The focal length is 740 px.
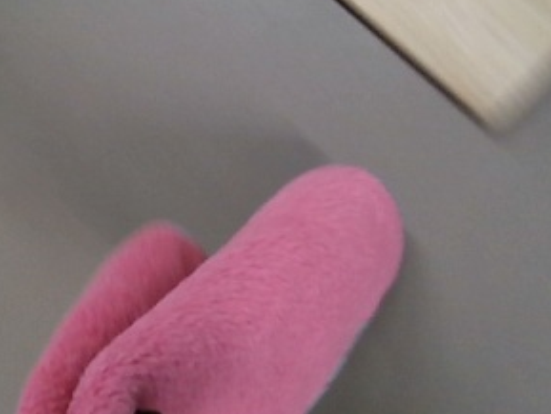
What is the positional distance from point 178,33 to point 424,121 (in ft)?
0.455

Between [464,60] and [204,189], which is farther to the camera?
[204,189]

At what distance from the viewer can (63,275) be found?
1.365 ft

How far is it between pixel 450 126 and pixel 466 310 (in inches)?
3.62

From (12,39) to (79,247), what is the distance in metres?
0.128

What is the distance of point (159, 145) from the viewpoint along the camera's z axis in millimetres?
405

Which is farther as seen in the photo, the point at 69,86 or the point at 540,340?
the point at 69,86

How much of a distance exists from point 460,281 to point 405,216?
42 mm

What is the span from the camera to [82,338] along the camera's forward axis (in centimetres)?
19.4

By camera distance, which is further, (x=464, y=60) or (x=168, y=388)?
(x=464, y=60)

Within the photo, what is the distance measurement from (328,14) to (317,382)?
0.732 feet

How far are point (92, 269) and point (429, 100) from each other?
0.671ft

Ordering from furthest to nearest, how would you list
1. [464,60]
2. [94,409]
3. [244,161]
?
[244,161] → [464,60] → [94,409]

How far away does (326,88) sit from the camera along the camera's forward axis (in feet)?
1.282

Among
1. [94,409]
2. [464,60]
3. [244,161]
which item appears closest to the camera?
[94,409]

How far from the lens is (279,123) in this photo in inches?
15.55

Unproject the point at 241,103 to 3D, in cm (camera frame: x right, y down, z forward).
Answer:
(-1.9, -5.5, 39.7)

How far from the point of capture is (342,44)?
38.9 cm

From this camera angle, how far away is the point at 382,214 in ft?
1.134

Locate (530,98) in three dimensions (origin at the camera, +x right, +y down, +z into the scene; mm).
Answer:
(122, -53, 373)

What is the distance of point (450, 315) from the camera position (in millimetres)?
388

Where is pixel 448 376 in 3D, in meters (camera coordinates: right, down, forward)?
(0.086, 0.085, 0.389)

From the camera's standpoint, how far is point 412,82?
15.14 inches
